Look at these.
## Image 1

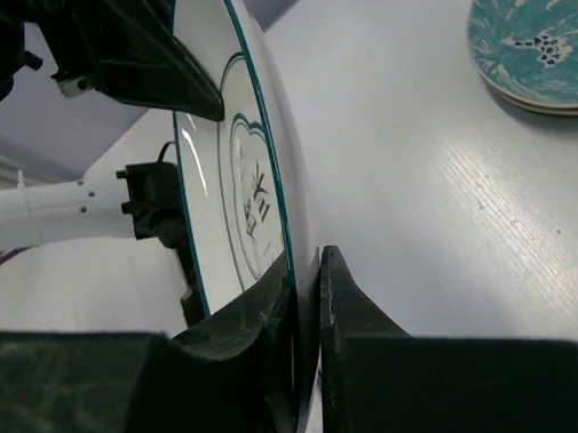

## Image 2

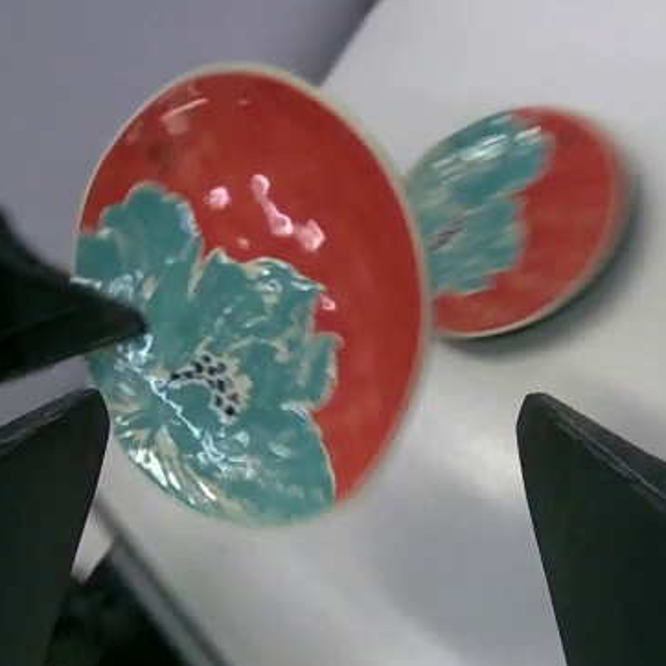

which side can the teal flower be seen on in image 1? right
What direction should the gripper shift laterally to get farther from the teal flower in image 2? right
